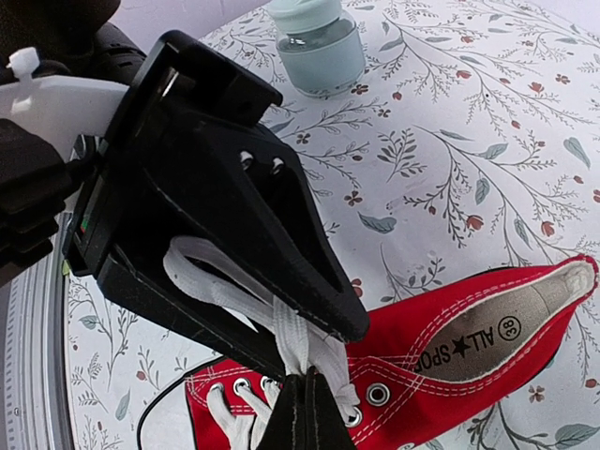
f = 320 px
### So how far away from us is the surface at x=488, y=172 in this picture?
Approx. 20.2 cm

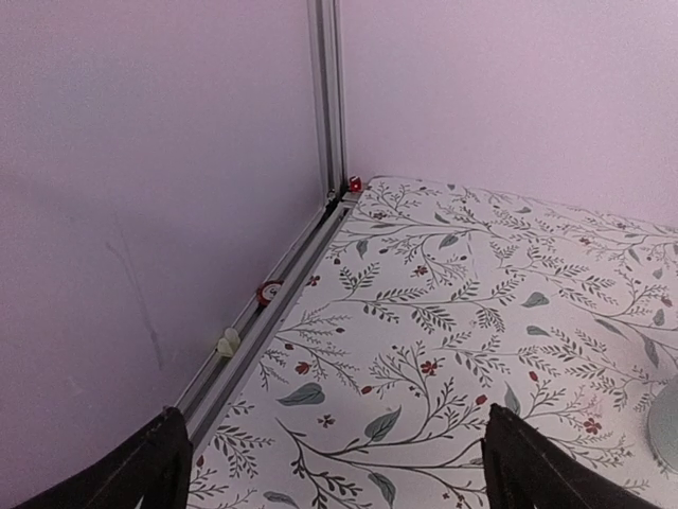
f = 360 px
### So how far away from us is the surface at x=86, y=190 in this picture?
Approx. 18.2 cm

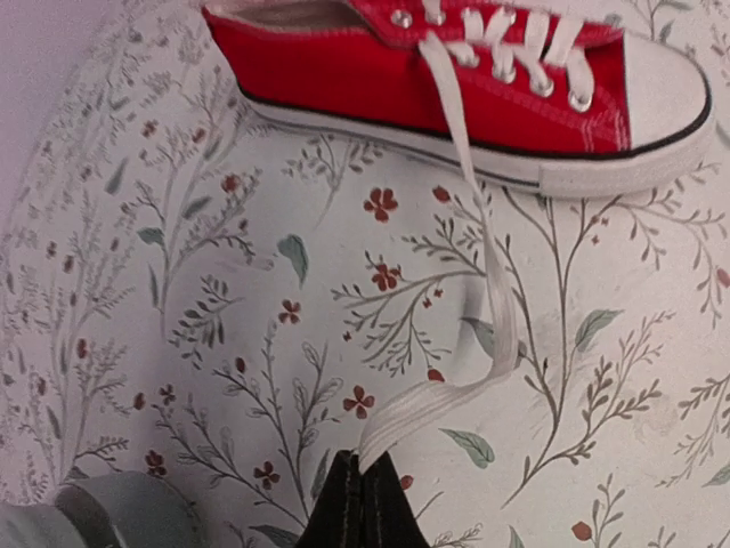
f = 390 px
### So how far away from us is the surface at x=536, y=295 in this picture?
Approx. 15.5 cm

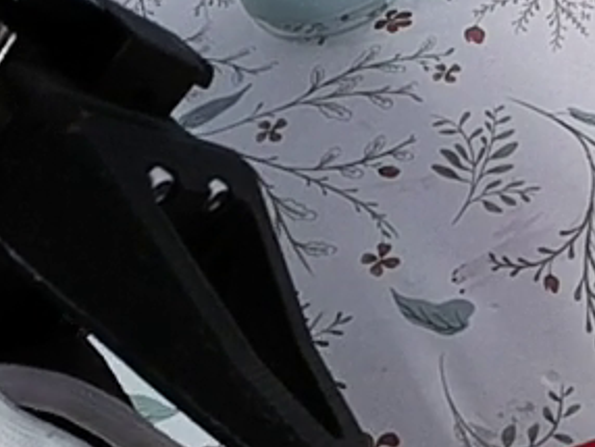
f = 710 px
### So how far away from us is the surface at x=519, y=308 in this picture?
Approx. 21.1 cm

